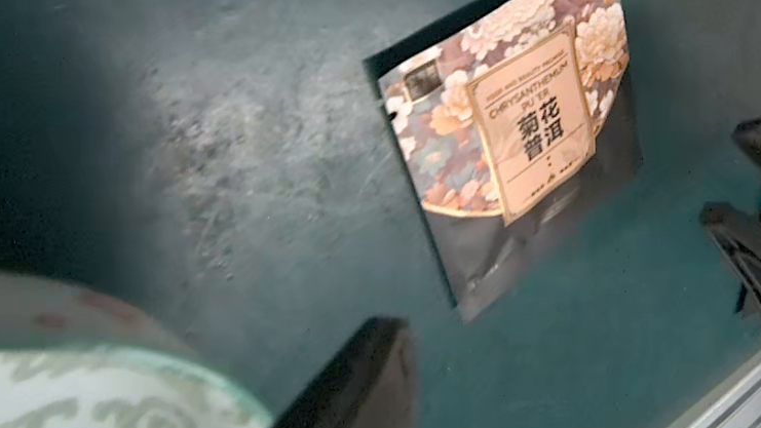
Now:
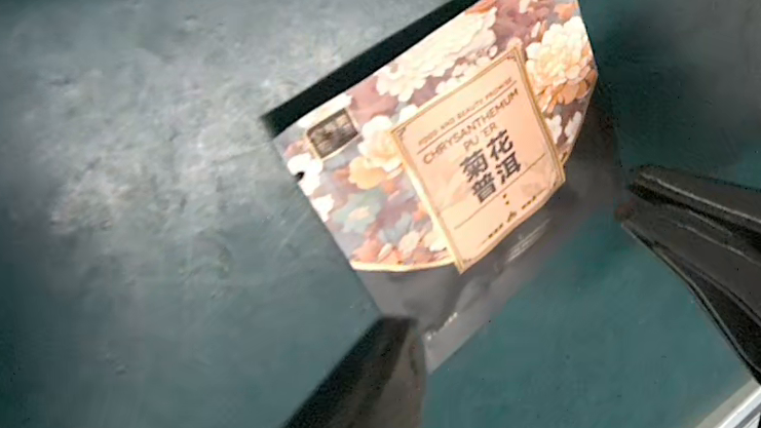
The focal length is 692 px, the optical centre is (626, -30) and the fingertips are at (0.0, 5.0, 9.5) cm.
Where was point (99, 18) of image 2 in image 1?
out of view
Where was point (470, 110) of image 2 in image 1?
[529, 75]
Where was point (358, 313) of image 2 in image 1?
[419, 253]
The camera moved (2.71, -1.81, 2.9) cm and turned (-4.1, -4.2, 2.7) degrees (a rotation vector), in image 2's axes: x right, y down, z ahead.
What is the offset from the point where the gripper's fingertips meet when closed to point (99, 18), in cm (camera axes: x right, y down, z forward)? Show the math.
In image 1: out of view, so can't triangulate
Estimated depth ≈ 12.3 cm
Right of the camera = (x - centre x) × depth / focal length = (99 - 626) × 12.3 / 692 = -9.4 cm
Down from the camera = (y - centre y) × depth / focal length = (18 - (-30)) × 12.3 / 692 = 0.9 cm
Offset = (right, down, depth) - fingertips = (-9.4, 0.9, 12.3) - (0.0, 5.0, 9.5) = (-9.4, -4.1, 2.8) cm
Would closing now pinch that exact spot? no
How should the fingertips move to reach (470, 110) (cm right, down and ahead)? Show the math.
In image 1: (529, 75)
Lens distortion: small
Without the rotation = (529, 75) rotated by (4.1, 4.2, -2.7) degrees = (585, 27)
Parallax in x = 585 - 470 = 115 px
Pixels from centre = 585 - 626 = -41 px
Depth = (focal length × move right - pixels from centre × move ahead) / parallax = (692 × 2.71 - (-41) × 2.9) / 115 = (1875.32 - (-118.9)) / 115 = 1994.22 / 115 = 17.3 cm
Right of the camera ≈ -3.9 cm
Down from the camera ≈ 3.3 cm
Offset = (right, down, depth) - fingertips = (-3.9, 3.3, 17.3) - (0.0, 5.0, 9.5) = (-3.9, -1.7, 7.8) cm
Would closing now pinch that exact spot? no
